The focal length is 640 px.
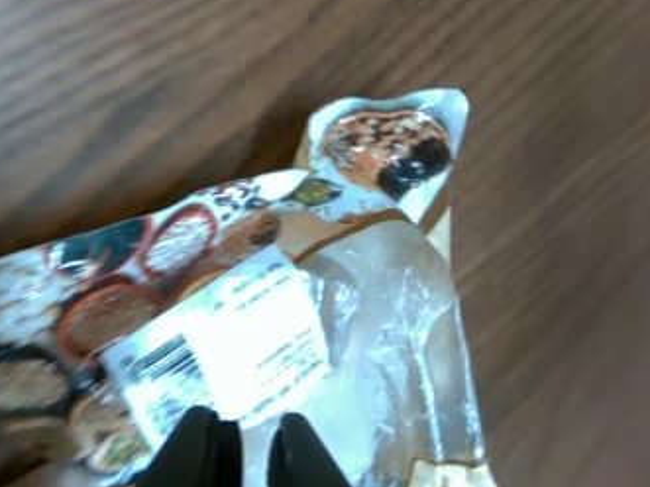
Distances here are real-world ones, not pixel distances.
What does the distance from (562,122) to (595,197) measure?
0.049m

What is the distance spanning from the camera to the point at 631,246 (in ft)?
1.108

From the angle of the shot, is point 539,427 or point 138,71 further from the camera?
point 539,427

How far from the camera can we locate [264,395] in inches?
6.01

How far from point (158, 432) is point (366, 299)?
61 millimetres

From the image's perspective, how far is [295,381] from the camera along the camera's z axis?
158mm

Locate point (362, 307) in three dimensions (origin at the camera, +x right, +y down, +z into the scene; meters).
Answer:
(0.009, 0.016, 0.168)

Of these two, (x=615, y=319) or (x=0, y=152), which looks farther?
(x=615, y=319)

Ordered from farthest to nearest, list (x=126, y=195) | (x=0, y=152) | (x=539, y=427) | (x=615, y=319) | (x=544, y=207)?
(x=615, y=319) → (x=539, y=427) → (x=544, y=207) → (x=126, y=195) → (x=0, y=152)

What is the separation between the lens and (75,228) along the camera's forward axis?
15.3 centimetres

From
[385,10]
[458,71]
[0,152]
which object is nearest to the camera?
[0,152]

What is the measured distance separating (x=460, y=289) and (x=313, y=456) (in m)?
0.188

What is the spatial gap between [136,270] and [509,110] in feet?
0.562

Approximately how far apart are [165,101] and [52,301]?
0.064 m

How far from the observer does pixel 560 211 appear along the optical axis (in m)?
0.289

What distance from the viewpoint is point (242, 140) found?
178 millimetres

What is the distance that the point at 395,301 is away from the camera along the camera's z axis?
0.174 m

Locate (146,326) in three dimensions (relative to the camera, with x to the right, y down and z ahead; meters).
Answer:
(-0.037, 0.017, 0.130)

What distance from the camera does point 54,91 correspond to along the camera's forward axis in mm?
142

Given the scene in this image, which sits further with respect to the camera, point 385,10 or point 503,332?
point 503,332

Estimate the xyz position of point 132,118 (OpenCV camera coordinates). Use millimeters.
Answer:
(-49, -32, 156)

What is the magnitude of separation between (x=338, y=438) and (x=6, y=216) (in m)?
0.104

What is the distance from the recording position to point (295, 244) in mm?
153
